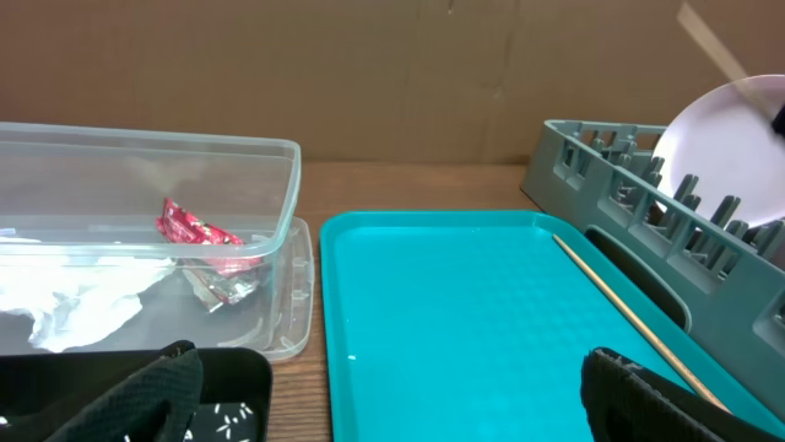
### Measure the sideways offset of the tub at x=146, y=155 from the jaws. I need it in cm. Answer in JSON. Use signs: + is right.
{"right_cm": -23.1}

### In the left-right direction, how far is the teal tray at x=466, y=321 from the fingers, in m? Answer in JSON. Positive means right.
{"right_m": 0.062}

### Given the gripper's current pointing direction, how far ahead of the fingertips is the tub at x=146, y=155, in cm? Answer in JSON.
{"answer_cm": 28.7}

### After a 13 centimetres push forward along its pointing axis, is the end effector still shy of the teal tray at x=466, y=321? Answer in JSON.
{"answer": true}

